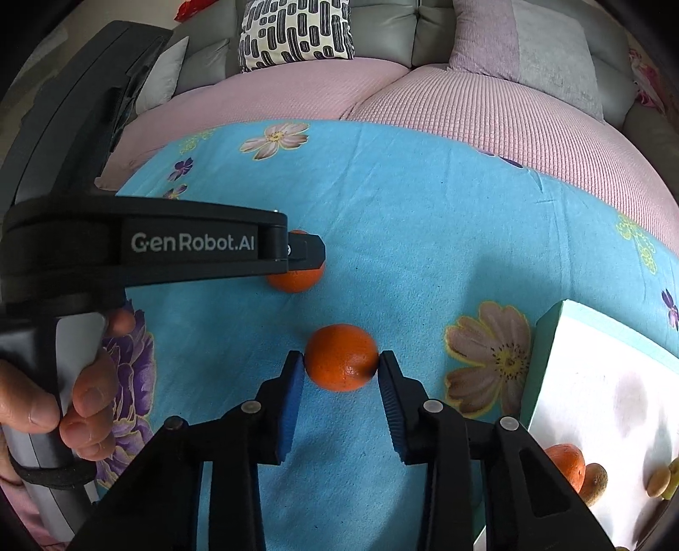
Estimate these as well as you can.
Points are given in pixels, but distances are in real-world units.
### How much distance lies between the spot at (x=408, y=198) and the spot at (x=209, y=321), point to point? Reply in plain English.
Measured in 3D, the distance from the spot at (x=408, y=198) to the spot at (x=209, y=321) is 16.9 cm.

### Estimate how far from the lens the spot at (x=197, y=314) is. Reply in plain English.
The estimated depth of the spot at (x=197, y=314) from the camera is 16.3 cm.

### Camera distance of the spot at (x=332, y=184)? Reply in plain English.
In camera coordinates, the spot at (x=332, y=184) has a depth of 20.4 cm.

### Depth of the spot at (x=318, y=404) from the viewer? Reply in plain English.
The spot at (x=318, y=404) sits 12.5 cm from the camera.

### Am I right that the spot at (x=172, y=424) is closer to the camera than the spot at (x=550, y=356), or not?
yep

### Give the depth of the spot at (x=408, y=198) relative to the camera. Reply in plain English.
The distance from the camera to the spot at (x=408, y=198) is 18.4 cm.

### What distance is the spot at (x=209, y=321) from the camera at? Reply in plain English.
The camera's distance to the spot at (x=209, y=321) comes out to 15.9 cm.

### how far away is the spot at (x=332, y=184) from the spot at (x=550, y=356)
Reply in plain English.
The direct distance between the spot at (x=550, y=356) and the spot at (x=332, y=184) works out to 19.6 cm.

